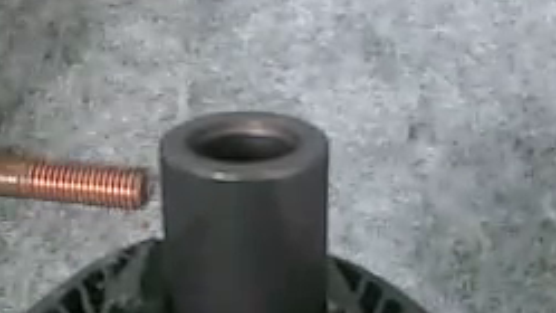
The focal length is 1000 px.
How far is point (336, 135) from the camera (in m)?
0.252
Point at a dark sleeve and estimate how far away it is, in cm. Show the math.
Pixel: (244, 244)
Edge pixels: (164, 283), (327, 283)
Size in the image = 327 - 164 = 163 px
True size: about 2.0 cm
Depth = focal length * true size / size in the image = 1000 * 2.0 / 163 = 12.3 cm
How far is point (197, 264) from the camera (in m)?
0.119
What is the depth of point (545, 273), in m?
0.231
